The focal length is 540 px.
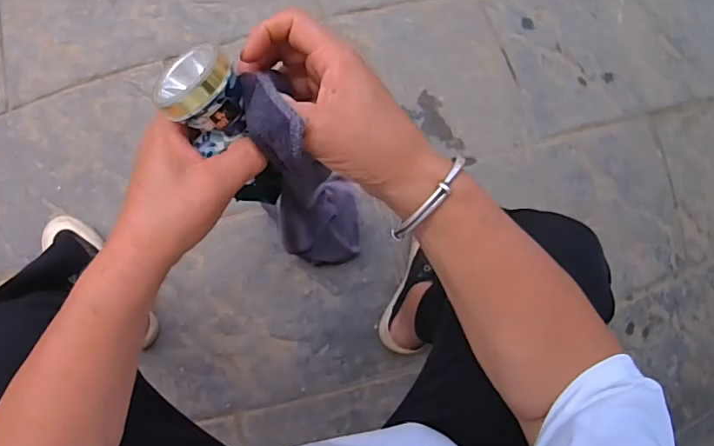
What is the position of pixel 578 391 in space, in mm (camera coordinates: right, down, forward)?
(147, 100, 310)

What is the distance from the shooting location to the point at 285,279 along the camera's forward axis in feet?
2.656

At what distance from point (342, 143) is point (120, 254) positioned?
0.448 ft

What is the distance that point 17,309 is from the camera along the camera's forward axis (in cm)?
35.8

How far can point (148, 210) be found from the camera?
0.273 meters

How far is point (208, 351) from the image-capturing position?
2.565 feet

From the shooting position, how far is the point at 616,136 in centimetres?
93.1

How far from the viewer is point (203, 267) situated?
793mm

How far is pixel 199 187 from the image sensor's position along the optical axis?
0.284 m

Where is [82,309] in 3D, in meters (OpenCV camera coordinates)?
(-0.154, 0.050, 0.274)

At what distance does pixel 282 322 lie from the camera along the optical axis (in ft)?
2.629

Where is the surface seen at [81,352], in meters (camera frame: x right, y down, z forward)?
(-0.156, 0.076, 0.274)

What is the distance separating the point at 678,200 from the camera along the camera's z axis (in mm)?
928
